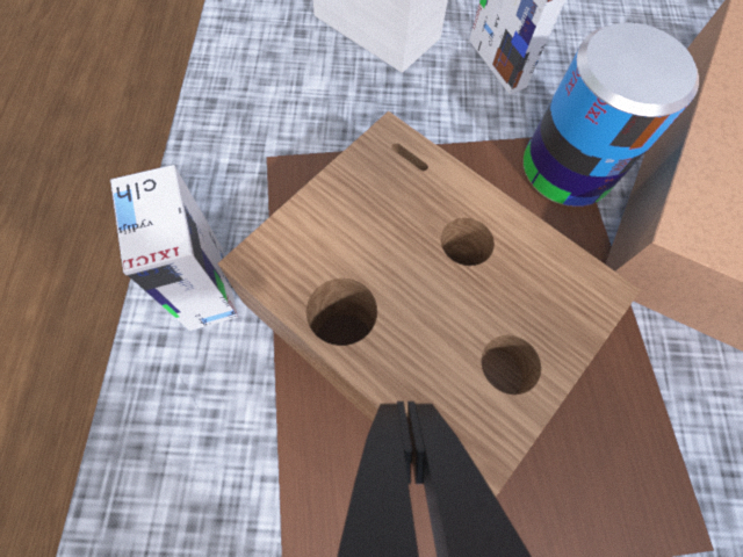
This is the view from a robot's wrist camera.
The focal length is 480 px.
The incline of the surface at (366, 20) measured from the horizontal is 90°.
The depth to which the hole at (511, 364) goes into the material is 3.2 cm.
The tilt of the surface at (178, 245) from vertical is 90°.
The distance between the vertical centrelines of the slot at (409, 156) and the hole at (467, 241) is 6.8 cm.
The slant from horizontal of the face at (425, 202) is 0°.
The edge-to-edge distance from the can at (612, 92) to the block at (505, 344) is 6.5 cm.
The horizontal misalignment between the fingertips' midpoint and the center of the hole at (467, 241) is 12.4 cm.
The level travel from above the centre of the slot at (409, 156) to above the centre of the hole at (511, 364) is 14.2 cm.
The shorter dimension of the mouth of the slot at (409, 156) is 0.7 cm.
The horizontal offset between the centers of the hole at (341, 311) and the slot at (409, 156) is 11.2 cm.
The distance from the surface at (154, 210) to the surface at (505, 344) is 20.6 cm.
